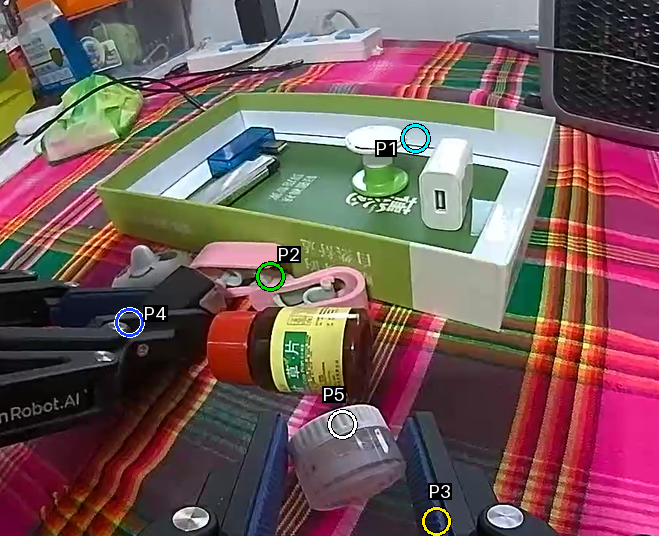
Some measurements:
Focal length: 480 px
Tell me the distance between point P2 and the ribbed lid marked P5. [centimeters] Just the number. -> 10.2
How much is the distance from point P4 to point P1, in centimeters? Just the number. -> 22.1
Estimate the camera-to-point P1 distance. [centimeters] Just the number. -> 30.8
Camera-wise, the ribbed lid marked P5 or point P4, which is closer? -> ribbed lid marked P5
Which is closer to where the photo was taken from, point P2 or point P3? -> point P3
